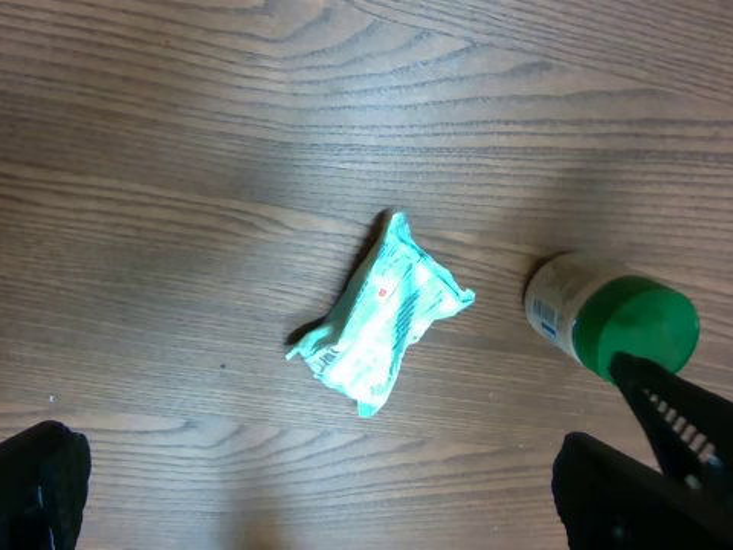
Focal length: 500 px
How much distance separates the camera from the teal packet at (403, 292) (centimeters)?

31.2

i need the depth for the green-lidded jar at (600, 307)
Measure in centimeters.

28.7

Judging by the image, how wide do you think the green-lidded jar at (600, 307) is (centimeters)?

6.3

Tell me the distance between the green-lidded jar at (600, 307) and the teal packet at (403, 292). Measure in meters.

0.114

